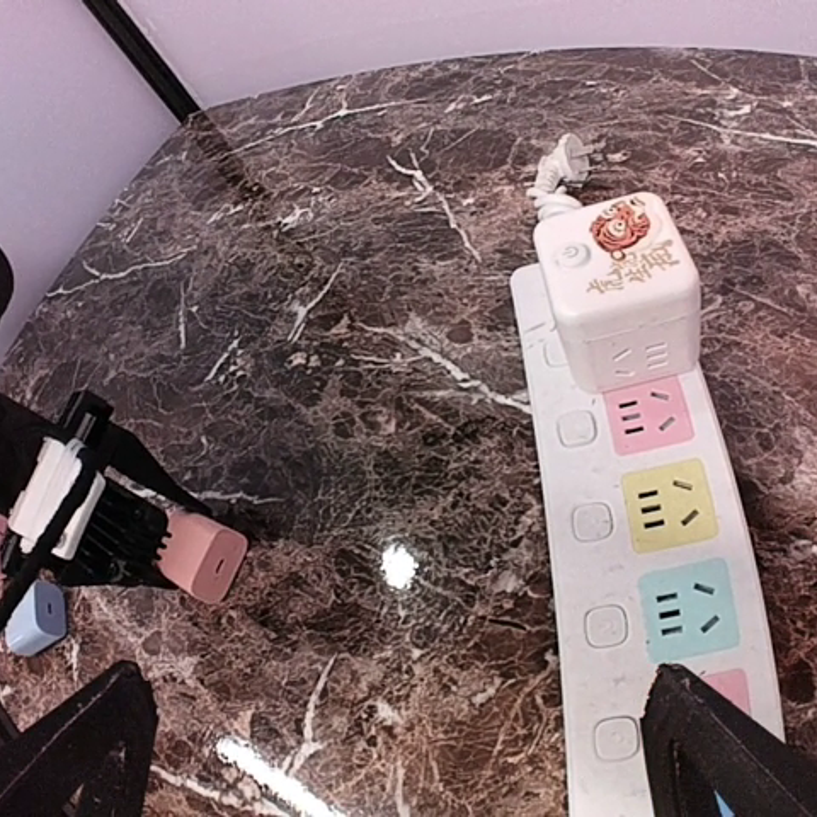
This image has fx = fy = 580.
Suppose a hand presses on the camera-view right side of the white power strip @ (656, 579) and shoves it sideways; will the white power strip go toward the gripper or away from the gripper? Toward the gripper
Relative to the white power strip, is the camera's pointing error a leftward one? Yes
